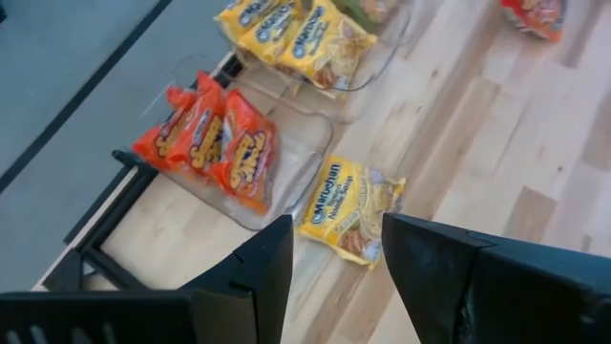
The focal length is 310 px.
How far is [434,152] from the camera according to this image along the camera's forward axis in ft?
1.530

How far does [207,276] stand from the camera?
0.212 feet

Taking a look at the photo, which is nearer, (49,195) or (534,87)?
(534,87)

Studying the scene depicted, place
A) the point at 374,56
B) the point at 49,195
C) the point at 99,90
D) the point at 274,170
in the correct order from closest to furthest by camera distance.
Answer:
the point at 274,170, the point at 374,56, the point at 49,195, the point at 99,90

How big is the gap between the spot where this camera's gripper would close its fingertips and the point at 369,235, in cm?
29.7

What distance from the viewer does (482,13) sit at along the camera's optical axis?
544 millimetres

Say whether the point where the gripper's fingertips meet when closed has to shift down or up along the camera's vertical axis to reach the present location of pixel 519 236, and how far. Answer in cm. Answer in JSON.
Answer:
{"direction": "down", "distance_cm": 6.4}

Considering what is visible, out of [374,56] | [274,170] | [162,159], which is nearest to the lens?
[162,159]

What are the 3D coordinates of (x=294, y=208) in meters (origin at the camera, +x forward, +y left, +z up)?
(0.455, 0.021, -0.050)

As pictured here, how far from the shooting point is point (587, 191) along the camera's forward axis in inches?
16.70

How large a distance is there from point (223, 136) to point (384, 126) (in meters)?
0.246

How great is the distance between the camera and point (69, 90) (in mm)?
1678

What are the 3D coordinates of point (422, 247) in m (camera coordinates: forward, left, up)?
(0.076, -0.028, -0.018)

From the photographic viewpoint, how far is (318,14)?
478 mm

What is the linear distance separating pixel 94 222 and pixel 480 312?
1.794ft

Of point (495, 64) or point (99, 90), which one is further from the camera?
point (99, 90)

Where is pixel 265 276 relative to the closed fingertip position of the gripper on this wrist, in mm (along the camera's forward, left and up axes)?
(-41, 20, -4)

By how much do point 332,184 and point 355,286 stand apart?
139 mm

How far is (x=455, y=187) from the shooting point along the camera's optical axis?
44.5 centimetres

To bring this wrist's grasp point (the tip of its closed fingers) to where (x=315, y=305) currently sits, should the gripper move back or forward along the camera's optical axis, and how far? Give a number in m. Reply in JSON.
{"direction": "forward", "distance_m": 0.300}

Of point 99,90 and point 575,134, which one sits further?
point 99,90

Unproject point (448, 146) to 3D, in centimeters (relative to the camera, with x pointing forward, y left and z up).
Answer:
(46.7, -21.2, 4.2)

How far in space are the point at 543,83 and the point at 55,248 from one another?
182.4 centimetres

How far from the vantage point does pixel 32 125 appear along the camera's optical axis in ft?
5.330

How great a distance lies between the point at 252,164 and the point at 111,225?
25.1 centimetres

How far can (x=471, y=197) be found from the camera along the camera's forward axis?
43.8 centimetres

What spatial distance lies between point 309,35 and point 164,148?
0.271 metres
